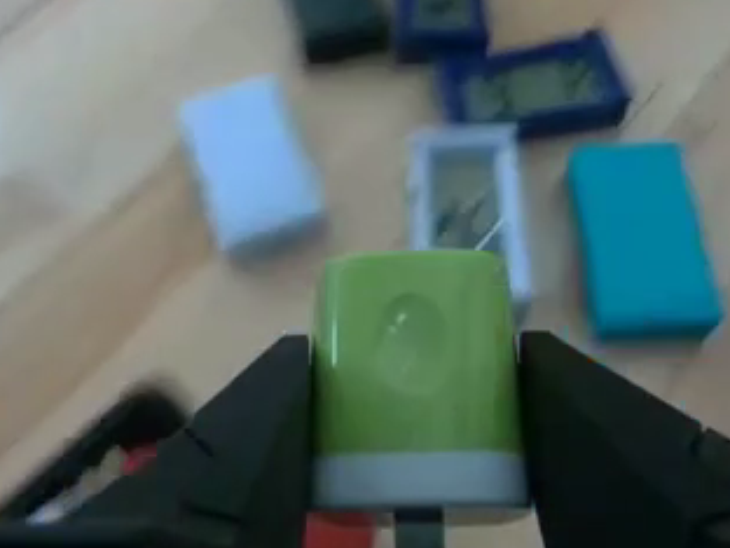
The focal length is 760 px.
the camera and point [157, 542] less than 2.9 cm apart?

no

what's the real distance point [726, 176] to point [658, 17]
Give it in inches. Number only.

2.9

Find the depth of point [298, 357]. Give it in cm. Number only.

9.6

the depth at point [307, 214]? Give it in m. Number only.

0.241

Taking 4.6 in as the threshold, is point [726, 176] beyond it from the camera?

yes

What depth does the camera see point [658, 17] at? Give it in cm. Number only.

29.0

